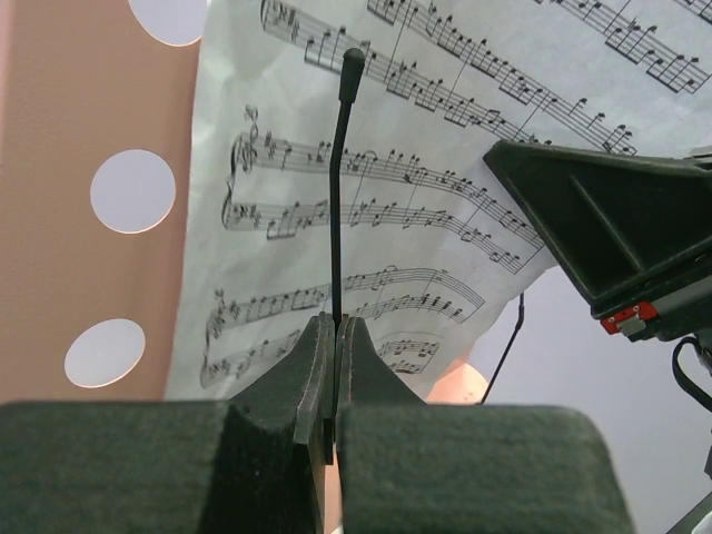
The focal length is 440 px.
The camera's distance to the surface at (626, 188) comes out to 0.177 meters.
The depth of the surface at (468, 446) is 0.032 meters.
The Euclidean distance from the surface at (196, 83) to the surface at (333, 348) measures 0.073 meters.
